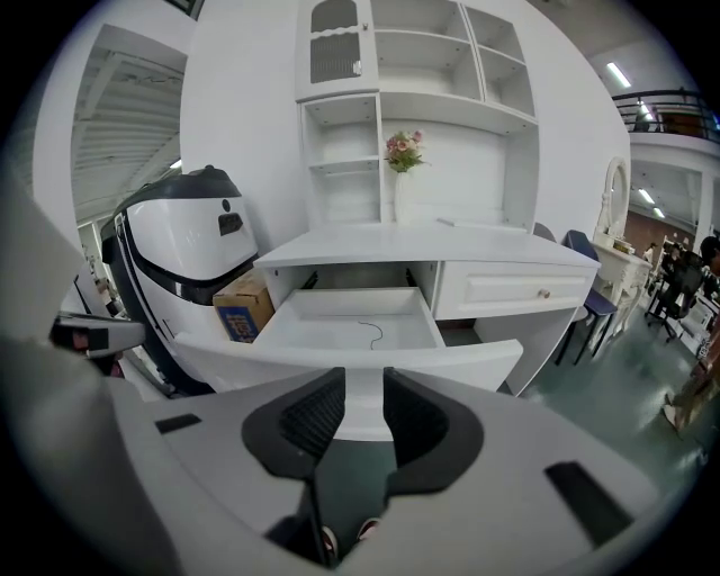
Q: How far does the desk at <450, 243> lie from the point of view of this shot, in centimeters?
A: The camera is 36.7 centimeters from the desk at <450, 243>.
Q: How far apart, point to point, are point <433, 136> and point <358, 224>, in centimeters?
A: The distance is about 60.7 centimeters.
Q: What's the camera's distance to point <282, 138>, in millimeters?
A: The depth is 654 millimeters.
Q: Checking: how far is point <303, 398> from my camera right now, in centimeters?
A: Looks like 6.7 centimeters.
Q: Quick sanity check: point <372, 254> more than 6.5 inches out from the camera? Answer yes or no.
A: yes
